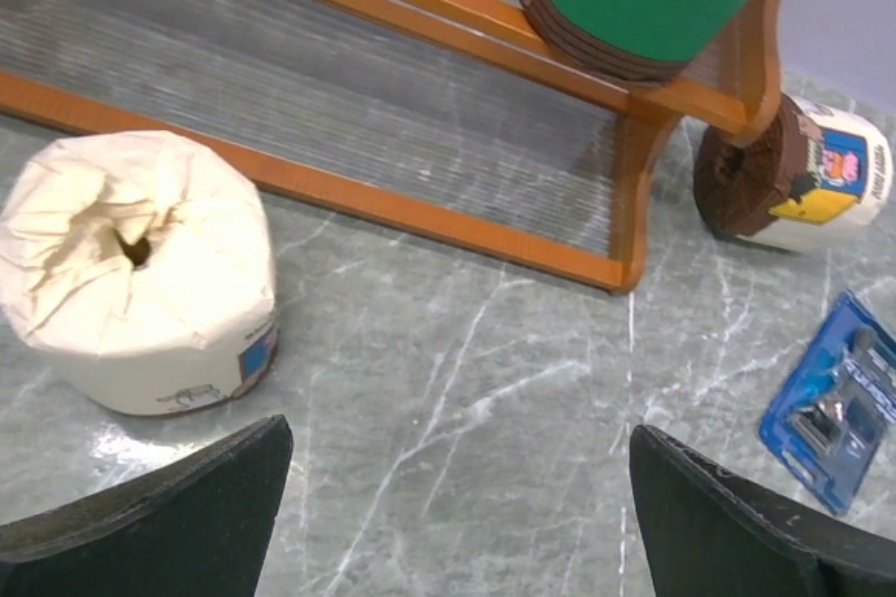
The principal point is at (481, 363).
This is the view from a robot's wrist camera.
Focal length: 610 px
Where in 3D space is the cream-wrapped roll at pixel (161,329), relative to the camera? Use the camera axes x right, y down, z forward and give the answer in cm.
(-13.5, -1.4, 25.4)
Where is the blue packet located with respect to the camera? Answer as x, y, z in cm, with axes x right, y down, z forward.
(28.2, 4.8, 49.2)
